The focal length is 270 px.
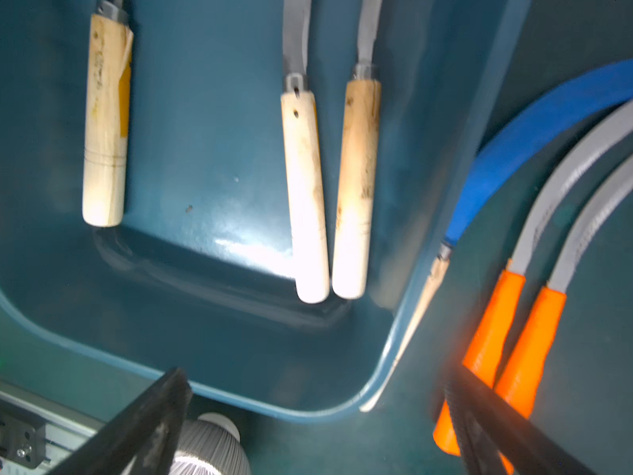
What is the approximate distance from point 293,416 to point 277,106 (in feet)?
0.585

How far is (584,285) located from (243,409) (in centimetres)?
29.0

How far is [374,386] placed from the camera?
142mm

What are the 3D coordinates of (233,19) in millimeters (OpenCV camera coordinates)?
(-53, -128, 164)

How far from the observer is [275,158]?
0.184 m

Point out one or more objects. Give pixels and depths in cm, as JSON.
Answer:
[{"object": "blue-bladed sickle", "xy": [542, 123], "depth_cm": 16.1}, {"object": "orange handles", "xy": [500, 329], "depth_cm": 18.7}]

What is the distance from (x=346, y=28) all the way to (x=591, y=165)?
0.554 ft

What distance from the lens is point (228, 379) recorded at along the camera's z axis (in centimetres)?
16.2

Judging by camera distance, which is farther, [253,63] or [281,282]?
[281,282]

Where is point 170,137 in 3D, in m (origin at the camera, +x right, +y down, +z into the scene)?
(-0.106, -0.068, 0.189)

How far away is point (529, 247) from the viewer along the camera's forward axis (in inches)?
7.05

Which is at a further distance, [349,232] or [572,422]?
[572,422]

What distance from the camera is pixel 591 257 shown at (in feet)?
0.595

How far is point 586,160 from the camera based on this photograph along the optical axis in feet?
0.526

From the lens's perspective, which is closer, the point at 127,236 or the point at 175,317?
the point at 175,317

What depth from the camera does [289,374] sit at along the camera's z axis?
0.172 metres

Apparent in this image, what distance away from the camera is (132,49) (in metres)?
0.175

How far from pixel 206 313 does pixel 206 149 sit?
11.3cm
